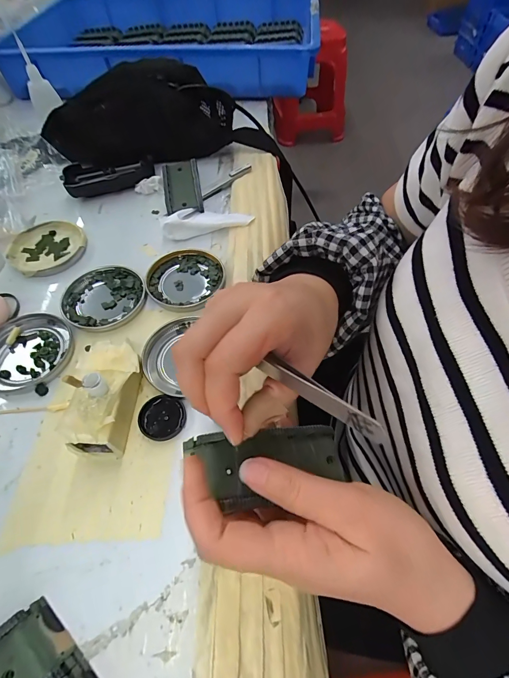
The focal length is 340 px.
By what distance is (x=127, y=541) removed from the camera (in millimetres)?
223

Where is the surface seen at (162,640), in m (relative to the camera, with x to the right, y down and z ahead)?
(-0.053, 0.175, 0.196)

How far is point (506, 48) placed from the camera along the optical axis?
20.4cm

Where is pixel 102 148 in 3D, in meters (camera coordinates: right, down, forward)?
(-0.205, -0.257, 0.456)

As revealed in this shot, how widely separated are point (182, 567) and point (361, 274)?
22.5 centimetres

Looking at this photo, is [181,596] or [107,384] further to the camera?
[107,384]

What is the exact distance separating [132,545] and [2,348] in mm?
215

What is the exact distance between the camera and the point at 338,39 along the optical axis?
1647 mm

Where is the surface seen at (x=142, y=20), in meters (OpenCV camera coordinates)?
(-0.241, -0.688, 0.730)

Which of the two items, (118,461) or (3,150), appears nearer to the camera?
(118,461)

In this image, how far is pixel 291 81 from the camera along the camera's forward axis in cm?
55.0

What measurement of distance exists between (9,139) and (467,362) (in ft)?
2.141

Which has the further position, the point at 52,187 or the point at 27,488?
the point at 52,187

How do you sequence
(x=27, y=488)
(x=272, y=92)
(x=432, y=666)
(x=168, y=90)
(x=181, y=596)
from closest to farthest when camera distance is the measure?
(x=432, y=666) → (x=181, y=596) → (x=27, y=488) → (x=168, y=90) → (x=272, y=92)

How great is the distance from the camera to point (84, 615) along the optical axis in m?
0.202

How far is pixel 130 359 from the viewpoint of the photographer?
25.9cm

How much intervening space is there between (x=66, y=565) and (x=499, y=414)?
0.875ft

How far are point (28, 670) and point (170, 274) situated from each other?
30.1cm

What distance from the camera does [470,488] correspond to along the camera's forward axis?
0.160 meters

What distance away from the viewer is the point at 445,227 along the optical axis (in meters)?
0.206

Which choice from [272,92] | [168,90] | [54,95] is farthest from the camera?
[272,92]

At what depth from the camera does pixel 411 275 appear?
0.721 feet
